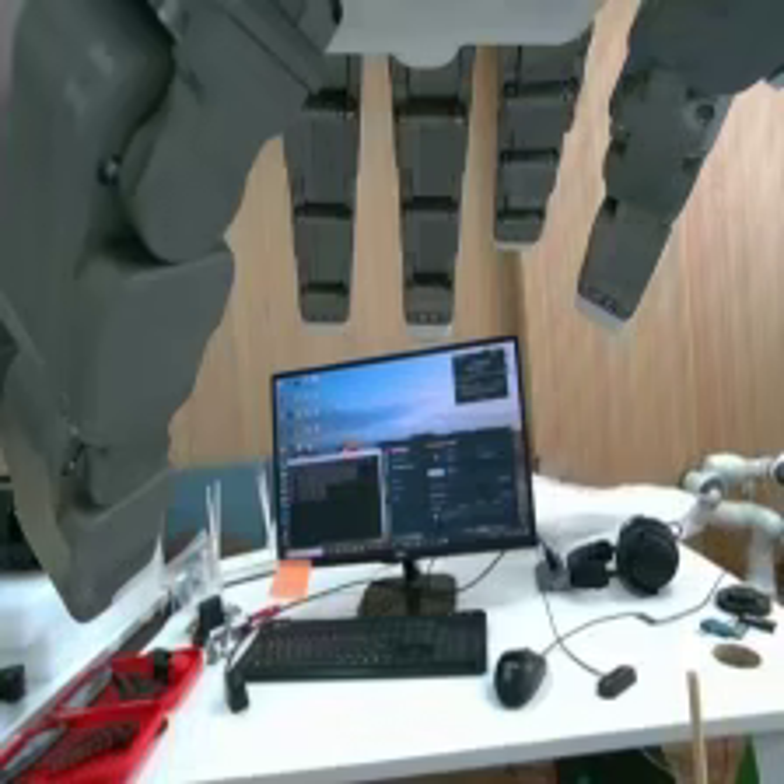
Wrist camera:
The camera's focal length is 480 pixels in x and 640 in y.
(1) Assuming identical actual sizes, which would cover more pixels: the mouse or the monitor?
A) the mouse
B) the monitor
Solution: A
(2) To drag a selection box from the center of the monitor to the center of the mouse in top-origin pixel coordinates, would the y displacement be negative or positive?
A) negative
B) positive
Solution: B
(3) Hooking the mouse and towing it rightward across the picture would take it which way, toward the centre or away from the centre?
A) toward the centre
B) away from the centre
Solution: B
(4) If this were one lens of a stereo pair, which would show the smaller disparity between left and right images: the mouse or the monitor?
A) the monitor
B) the mouse
Solution: A
